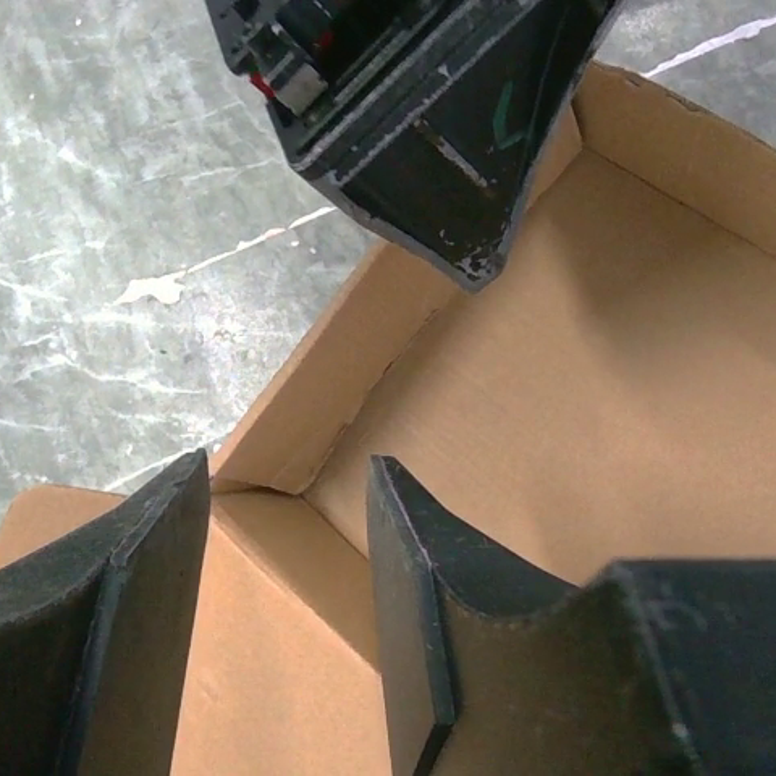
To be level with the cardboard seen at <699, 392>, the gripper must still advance 8 cm.
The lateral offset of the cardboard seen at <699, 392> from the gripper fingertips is 14 cm to the right.
